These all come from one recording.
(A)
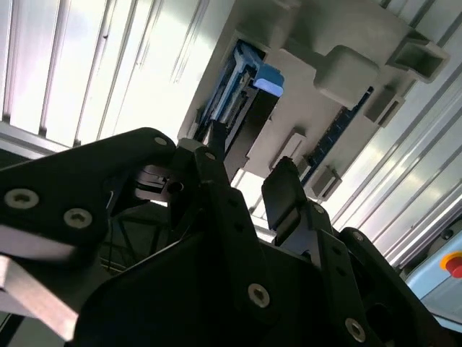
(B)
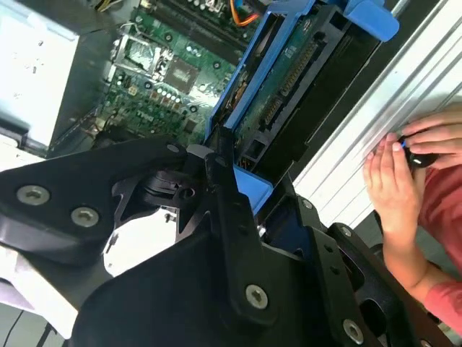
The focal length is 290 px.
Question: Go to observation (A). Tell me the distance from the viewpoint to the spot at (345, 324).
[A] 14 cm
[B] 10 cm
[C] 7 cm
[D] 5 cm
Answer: [C]

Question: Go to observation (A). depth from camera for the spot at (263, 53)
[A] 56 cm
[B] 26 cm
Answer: [B]

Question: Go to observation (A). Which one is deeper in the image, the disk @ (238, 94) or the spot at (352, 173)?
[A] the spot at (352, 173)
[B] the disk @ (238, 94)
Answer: [A]

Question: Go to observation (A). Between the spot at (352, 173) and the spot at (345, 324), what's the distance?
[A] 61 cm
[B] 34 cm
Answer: [B]

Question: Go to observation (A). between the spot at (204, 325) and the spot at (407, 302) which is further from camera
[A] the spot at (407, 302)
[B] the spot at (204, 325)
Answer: [A]

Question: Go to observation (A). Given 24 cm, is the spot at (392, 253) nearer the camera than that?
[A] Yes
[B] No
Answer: [B]

